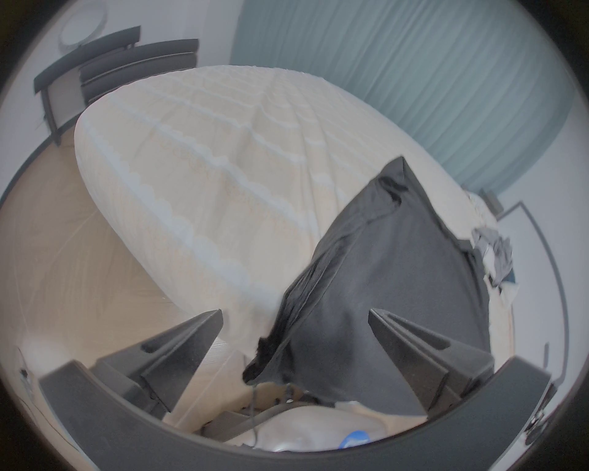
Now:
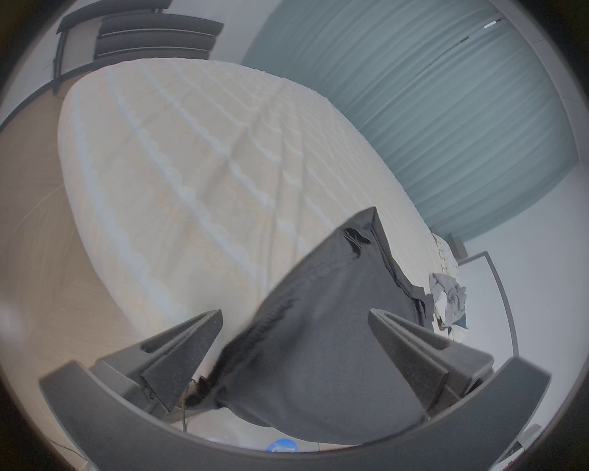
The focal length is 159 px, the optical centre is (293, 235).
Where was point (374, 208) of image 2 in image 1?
[401, 157]
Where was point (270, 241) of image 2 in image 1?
[310, 192]
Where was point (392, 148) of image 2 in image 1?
[402, 111]
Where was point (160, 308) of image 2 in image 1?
[207, 267]
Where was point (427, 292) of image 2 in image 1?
[473, 245]
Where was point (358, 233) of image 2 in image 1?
[393, 181]
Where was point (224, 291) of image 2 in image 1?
[274, 240]
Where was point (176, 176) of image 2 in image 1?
[206, 150]
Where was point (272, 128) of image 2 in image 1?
[282, 105]
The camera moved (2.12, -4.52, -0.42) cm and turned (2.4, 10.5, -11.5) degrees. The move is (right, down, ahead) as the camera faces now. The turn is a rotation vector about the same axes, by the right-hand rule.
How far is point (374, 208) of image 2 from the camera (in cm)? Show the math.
Match in image 1: (401, 157)
Lens distortion: too large to triangulate
Depth by eye ≈ 29.5 cm
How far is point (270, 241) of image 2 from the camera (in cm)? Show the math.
Match in image 1: (310, 192)
Lens distortion: small
Corrected for the turn = (310, 192) rotated by (-2.4, -10.5, 11.5) degrees = (288, 201)
Parallax in y = 201 - 241 = -40 px
Pixels from centre = 201 - 235 = -34 px
Depth = (focal length × move down - pixels from centre × move ahead) / parallax = (159 × (-4.52) - (-34) × (-0.42)) / (-40) = (-718.68 - 14.28) / (-40) = -732.96 / (-40) = 18.3 cm
